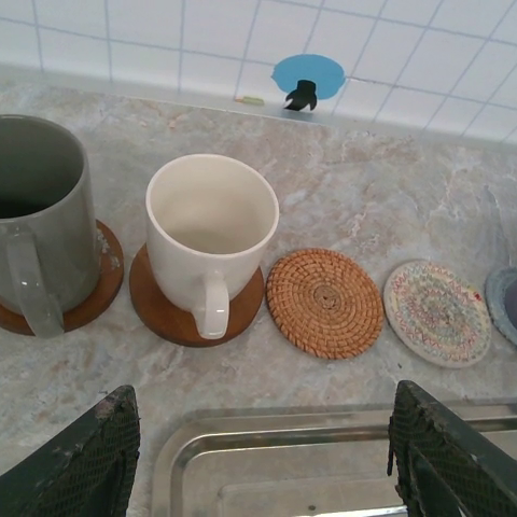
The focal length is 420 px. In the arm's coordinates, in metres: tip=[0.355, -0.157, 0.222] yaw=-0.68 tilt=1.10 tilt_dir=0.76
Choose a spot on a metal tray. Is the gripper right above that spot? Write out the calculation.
Metal tray: pixel (283, 465)
Going straight down, the gripper lands at: (181, 498)
Gap right in the image ≈ 0.068 m
Gap up in the image ≈ 0.021 m
Image right, in the arm's axes = (cos(yaw), sin(yaw)) = (cos(-0.68), sin(-0.68)) = (0.778, -0.629)
Image up, in the arm's axes = (-sin(yaw), cos(yaw)) = (0.629, 0.778)
Move = gap right × image right + gap up × image up = 0.068 × (0.778, -0.629) + 0.021 × (0.629, 0.778) = (0.066, -0.026) m
Target = tip + move = (0.355, -0.157) + (0.066, -0.026) = (0.421, -0.183) m
Length of the move = √(0.066² + (-0.026)²) = 0.071 m
Lined up (within 0.02 m)? 0.071 ≥ 0.02, so no
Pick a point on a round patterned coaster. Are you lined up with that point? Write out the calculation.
Round patterned coaster: pixel (323, 301)
Going straight down, the gripper lands at: (181, 498)
Gap right in the image ≈ 0.106 m
Gap up in the image ≈ 0.154 m
Image right, in the arm's axes = (cos(yaw), sin(yaw)) = (cos(-0.68), sin(-0.68)) = (0.778, -0.629)
Image up, in the arm's axes = (-sin(yaw), cos(yaw)) = (0.629, 0.778)
Move = gap right × image right + gap up × image up = 0.106 × (0.778, -0.629) + 0.154 × (0.629, 0.778) = (0.179, 0.053) m
Target = tip + move = (0.355, -0.157) + (0.179, 0.053) = (0.534, -0.104) m
Length of the move = √(0.179² + 0.053²) = 0.187 m
Lined up (within 0.02 m)? 0.187 ≥ 0.02, so no
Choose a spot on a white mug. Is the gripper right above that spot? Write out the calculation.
White mug: pixel (211, 207)
Going straight down, the gripper lands at: (181, 498)
Gap right in the image ≈ -0.005 m (measured parallel to the ground, though from here the point appears right of the landing spot)
Gap up in the image ≈ 0.178 m
Image right, in the arm's axes = (cos(yaw), sin(yaw)) = (cos(-0.68), sin(-0.68)) = (0.778, -0.629)
Image up, in the arm's axes = (-sin(yaw), cos(yaw)) = (0.629, 0.778)
Move = gap right × image right + gap up × image up = -0.005 × (0.778, -0.629) + 0.178 × (0.629, 0.778) = (0.108, 0.142) m
Target = tip + move = (0.355, -0.157) + (0.108, 0.142) = (0.463, -0.015) m
Length of the move = √(0.108² + 0.142²) = 0.178 m
Lined up (within 0.02 m)? 0.178 ≥ 0.02, so no
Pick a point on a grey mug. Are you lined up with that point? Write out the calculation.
Grey mug: pixel (5, 180)
Going straight down, the gripper lands at: (181, 498)
Gap right in the image ≈ -0.137 m
Gap up in the image ≈ 0.167 m
Image right, in the arm's axes = (cos(yaw), sin(yaw)) = (cos(-0.68), sin(-0.68)) = (0.778, -0.629)
Image up, in the arm's axes = (-sin(yaw), cos(yaw)) = (0.629, 0.778)
Move = gap right × image right + gap up × image up = -0.137 × (0.778, -0.629) + 0.167 × (0.629, 0.778) = (-0.002, 0.216) m
Target = tip + move = (0.355, -0.157) + (-0.002, 0.216) = (0.353, 0.059) m
Length of the move = √((-0.002)² + 0.216²) = 0.216 m
Lined up (within 0.02 m)? 0.216 ≥ 0.02, so no
